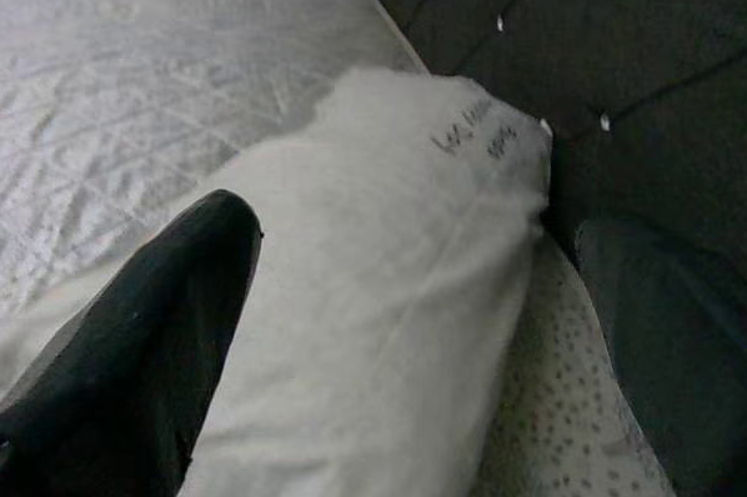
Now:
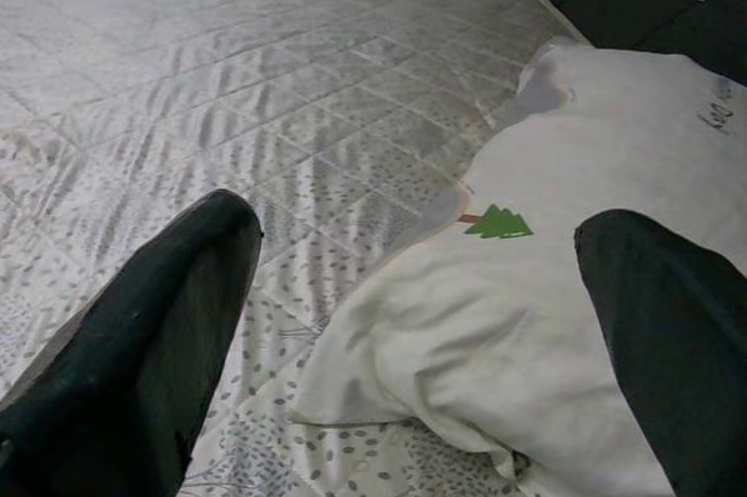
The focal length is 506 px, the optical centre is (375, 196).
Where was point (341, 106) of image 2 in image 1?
[133, 130]
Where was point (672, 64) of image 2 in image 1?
[441, 87]
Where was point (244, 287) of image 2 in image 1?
on the gripper
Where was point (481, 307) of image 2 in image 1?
hidden
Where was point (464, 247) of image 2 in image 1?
hidden
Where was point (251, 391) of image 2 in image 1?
out of view
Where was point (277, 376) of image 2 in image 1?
out of view
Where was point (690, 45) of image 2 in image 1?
[492, 70]
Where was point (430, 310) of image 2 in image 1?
hidden
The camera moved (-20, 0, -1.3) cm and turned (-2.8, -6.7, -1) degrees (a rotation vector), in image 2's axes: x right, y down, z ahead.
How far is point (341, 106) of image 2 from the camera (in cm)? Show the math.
Match in image 1: (133, 130)
Lens distortion: small
With the camera's turn undone = (133, 130) rotated by (2.8, 6.7, 1) degrees = (202, 105)
Shift in x = 202 − 341 = -139 px
Pixels from centre = 202 − 375 = -173 px
Depth = (focal length × move right − pixels from centre × move ahead) / shift = (506 × (-20) − (-173) × (-1.3)) / (-139) = (-10120 − 224.9) / (-139) = -10344.9 / (-139) = 74.4 cm
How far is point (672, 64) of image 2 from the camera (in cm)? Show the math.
Match in image 1: (441, 87)
Lens distortion: small
With the camera's turn undone = (441, 87) rotated by (2.8, 6.7, 1) degrees = (506, 60)
Shift in x = 506 − 672 = -166 px
Pixels from centre = 506 − 375 = 131 px
Depth = (focal length × move right − pixels from centre × move ahead) / shift = (506 × (-20) − 131 × (-1.3)) / (-166) = (-10120 − (-170.3)) / (-166) = -9949.7 / (-166) = 59.9 cm
